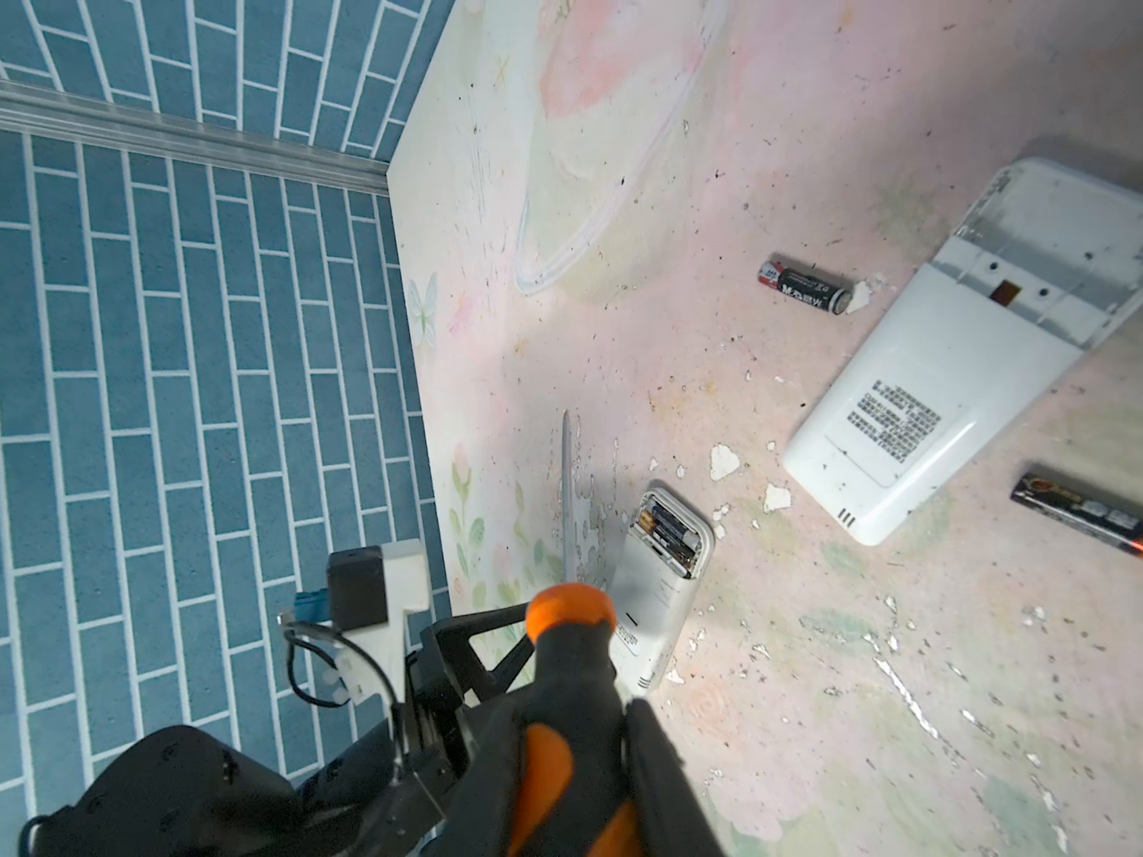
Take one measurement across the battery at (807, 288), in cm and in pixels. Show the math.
Actual size ~ 4.2 cm
Opposite edges: (759, 270), (847, 304)
Apparent size = sqrt((847 - 759)**2 + (304 - 270)**2) = 94 px
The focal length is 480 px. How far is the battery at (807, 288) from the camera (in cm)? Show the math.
Depth = focal length * actual size / apparent size = 480 * 4.2 / 94 = 21.4 cm
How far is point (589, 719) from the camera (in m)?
0.08
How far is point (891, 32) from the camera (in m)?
0.19
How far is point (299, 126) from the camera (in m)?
0.64
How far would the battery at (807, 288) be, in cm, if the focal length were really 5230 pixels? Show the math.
Depth = focal length * actual size / apparent size = 5230 * 4.2 / 94 = 233.7 cm
